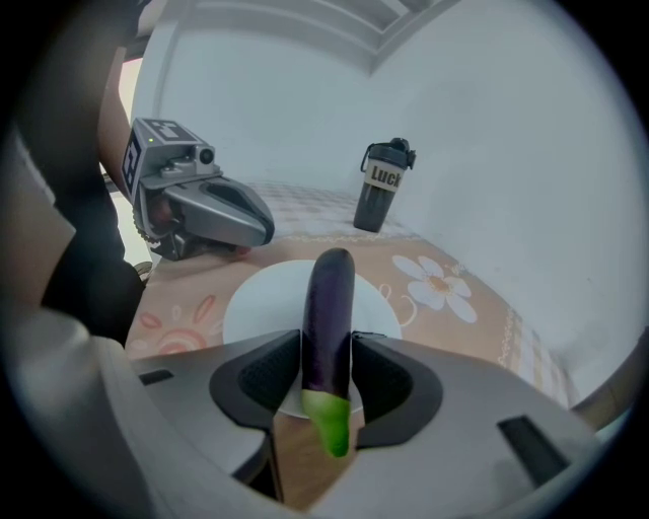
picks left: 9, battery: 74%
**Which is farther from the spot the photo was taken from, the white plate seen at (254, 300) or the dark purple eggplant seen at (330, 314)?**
The white plate

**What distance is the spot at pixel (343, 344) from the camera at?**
Around 9.8 cm

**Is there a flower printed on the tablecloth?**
Yes, there's a white flower printed on it.

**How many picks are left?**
There are 9 picks left.

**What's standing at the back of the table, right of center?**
A dark bottle with a lid

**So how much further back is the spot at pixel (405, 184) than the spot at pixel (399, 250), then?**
Around 18.1 cm

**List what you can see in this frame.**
Eggplant, white plate, bottle, tablecloth, two grippers, part of a person

